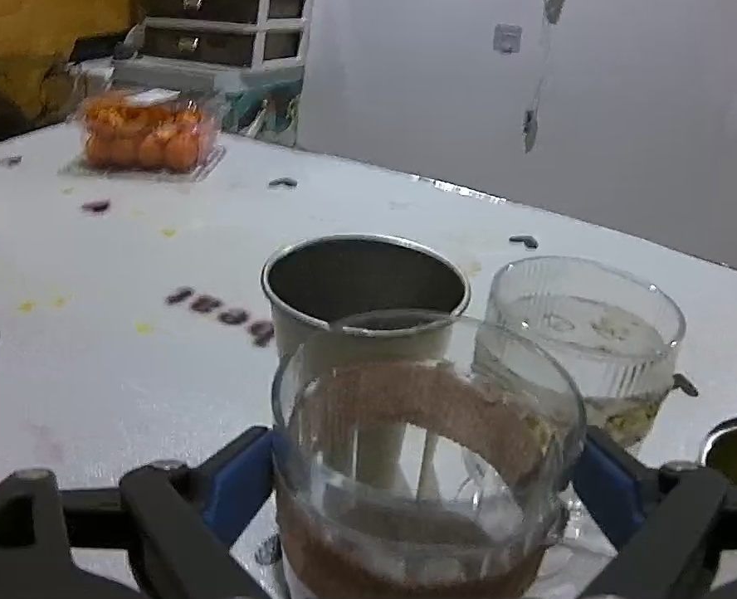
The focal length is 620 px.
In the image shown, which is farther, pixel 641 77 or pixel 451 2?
pixel 451 2

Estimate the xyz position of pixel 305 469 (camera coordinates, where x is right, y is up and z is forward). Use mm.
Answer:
(-12, -32, 111)

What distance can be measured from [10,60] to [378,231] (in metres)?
1.183

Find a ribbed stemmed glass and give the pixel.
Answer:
(586, 338)

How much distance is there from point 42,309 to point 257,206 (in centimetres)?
24.3

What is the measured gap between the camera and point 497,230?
0.570 metres

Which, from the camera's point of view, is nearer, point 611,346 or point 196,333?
point 611,346

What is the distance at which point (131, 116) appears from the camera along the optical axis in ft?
2.086

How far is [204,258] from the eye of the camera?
47.8cm

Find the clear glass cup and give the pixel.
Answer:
(426, 454)

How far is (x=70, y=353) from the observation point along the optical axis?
353 millimetres

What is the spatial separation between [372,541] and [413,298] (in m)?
0.163

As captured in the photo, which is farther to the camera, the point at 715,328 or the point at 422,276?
the point at 715,328

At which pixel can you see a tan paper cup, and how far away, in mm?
[366, 292], 276 mm

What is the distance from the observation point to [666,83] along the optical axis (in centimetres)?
100.7

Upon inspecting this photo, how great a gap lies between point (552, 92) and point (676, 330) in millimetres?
1059

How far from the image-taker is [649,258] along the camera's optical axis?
546mm

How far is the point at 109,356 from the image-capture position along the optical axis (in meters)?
0.355

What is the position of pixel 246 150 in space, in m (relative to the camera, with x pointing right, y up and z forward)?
(-0.151, 0.180, 0.728)

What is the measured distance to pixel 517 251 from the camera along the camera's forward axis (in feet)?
1.750
